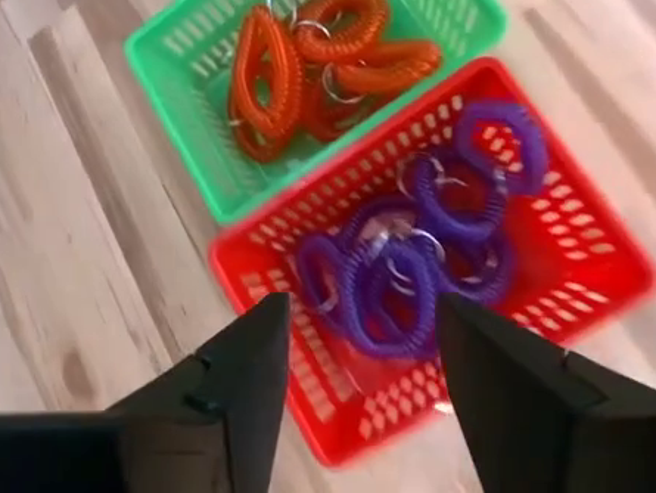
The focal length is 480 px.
Which border of the image, left or right, is farther from the red basket at 612,257?
Left
Someone sees this photo reflected in a mirror. Which half, left or right, should they look at to find the part of the green basket at 162,50?
Right
